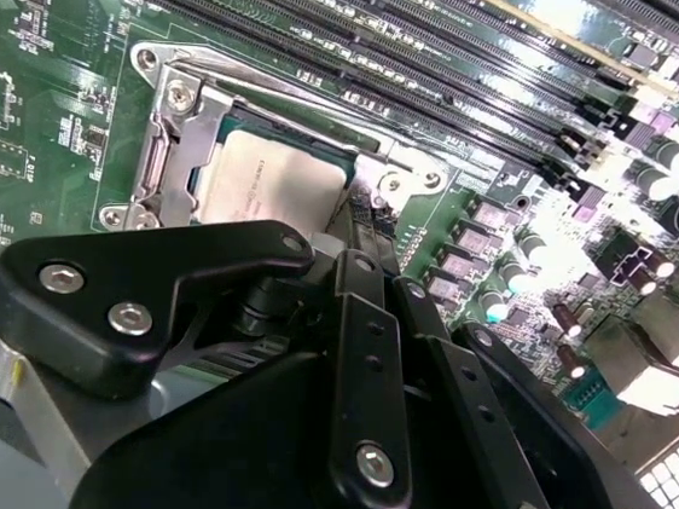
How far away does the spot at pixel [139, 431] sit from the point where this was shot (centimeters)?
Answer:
6.1 centimeters
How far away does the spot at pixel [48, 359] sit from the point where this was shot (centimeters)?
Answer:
6.8 centimeters
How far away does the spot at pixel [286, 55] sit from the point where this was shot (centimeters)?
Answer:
13.6 centimeters
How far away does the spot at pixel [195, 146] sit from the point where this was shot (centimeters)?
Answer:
14.4 centimeters
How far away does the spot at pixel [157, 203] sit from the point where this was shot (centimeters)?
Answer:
15.5 centimeters
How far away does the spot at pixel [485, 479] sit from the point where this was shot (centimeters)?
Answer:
6.9 centimeters
